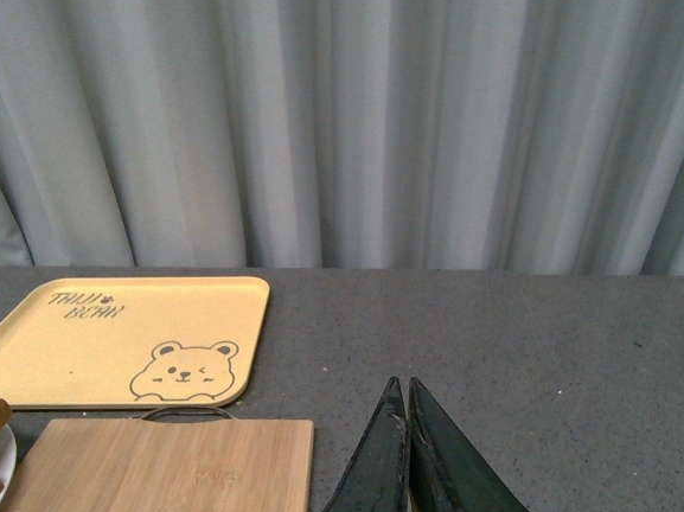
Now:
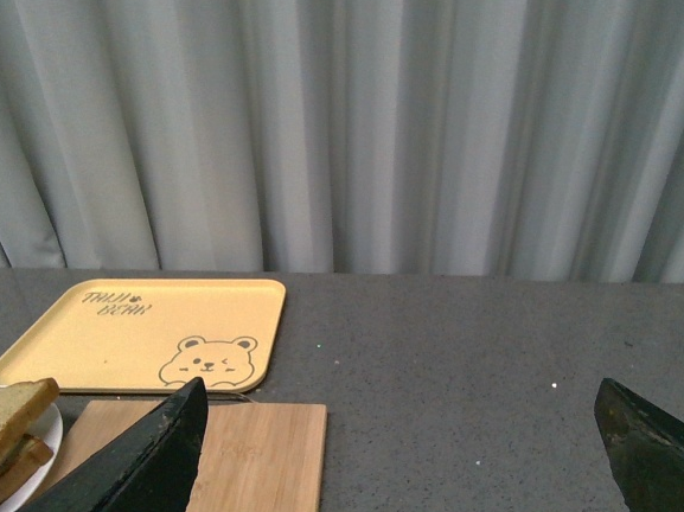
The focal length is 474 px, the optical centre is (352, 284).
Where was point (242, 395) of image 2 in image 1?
[221, 409]
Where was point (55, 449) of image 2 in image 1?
[5, 481]
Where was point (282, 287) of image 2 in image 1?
[266, 285]
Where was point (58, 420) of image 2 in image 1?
[11, 445]
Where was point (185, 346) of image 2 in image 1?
[159, 353]
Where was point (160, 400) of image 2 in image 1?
[130, 417]
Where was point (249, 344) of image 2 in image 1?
[229, 350]
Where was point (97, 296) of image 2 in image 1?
[65, 297]
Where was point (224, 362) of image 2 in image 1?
[202, 370]
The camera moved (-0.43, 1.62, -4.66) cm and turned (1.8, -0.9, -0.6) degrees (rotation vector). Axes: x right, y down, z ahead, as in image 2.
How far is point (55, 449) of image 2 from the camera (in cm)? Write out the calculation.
Match in image 1: (5, 481)
Lens distortion: small
Corrected for the turn = (5, 481) rotated by (-1.8, 0.9, 0.6) degrees = (10, 493)
Disparity in x = 10 − 55 = -45 px
Pixels from centre = 10 − 352 = -342 px
Depth = (focal length × move right − pixels from centre × move ahead) ÷ disparity = (474 × (-0.43) − (-342) × (-4.66)) ÷ (-45) = (-203.82 − 1593.72) ÷ (-45) = -1797.54 ÷ (-45) = 39.9 cm
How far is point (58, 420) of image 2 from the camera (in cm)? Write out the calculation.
Match in image 1: (11, 445)
Lens distortion: small
Corrected for the turn = (11, 445) rotated by (-1.8, 0.9, 0.6) degrees = (17, 456)
Disparity in x = 17 − 58 = -41 px
Pixels from centre = 17 − 352 = -335 px
Depth = (focal length × move right − pixels from centre × move ahead) ÷ disparity = (474 × (-0.43) − (-335) × (-4.66)) ÷ (-41) = (-203.82 − 1561.1) ÷ (-41) = -1764.92 ÷ (-41) = 43.0 cm
